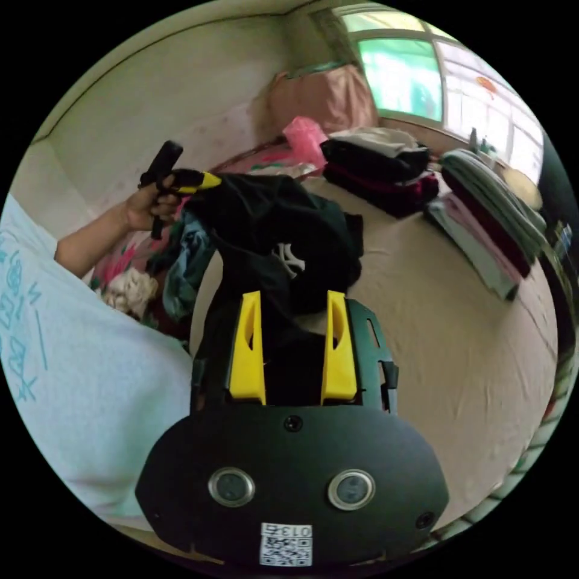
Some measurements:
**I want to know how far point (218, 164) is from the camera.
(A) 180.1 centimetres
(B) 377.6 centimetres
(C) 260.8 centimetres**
A

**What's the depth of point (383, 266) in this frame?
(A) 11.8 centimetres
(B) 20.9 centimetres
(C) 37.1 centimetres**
C

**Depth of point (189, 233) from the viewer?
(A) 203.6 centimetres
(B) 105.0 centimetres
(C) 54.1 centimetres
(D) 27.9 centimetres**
C

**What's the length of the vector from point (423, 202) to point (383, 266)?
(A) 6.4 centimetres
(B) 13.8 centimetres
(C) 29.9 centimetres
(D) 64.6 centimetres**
C

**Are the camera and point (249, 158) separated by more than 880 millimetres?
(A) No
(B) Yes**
B

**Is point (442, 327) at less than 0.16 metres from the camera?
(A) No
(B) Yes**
A

